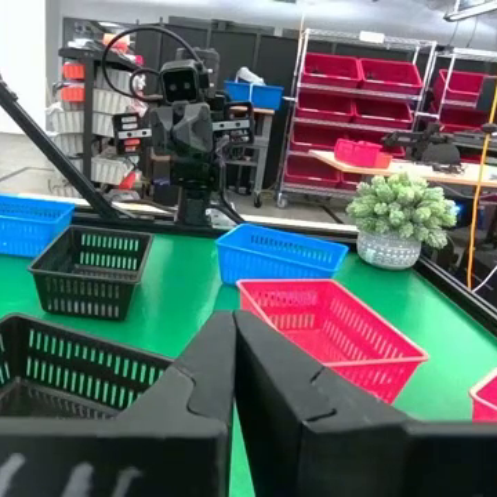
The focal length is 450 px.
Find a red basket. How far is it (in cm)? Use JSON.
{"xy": [309, 308], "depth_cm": 46.7}
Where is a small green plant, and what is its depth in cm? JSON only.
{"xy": [398, 207], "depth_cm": 62.6}
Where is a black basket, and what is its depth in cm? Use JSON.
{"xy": [94, 257], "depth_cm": 56.8}
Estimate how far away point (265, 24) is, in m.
4.06
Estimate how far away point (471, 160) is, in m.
3.16
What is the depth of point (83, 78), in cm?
258.7
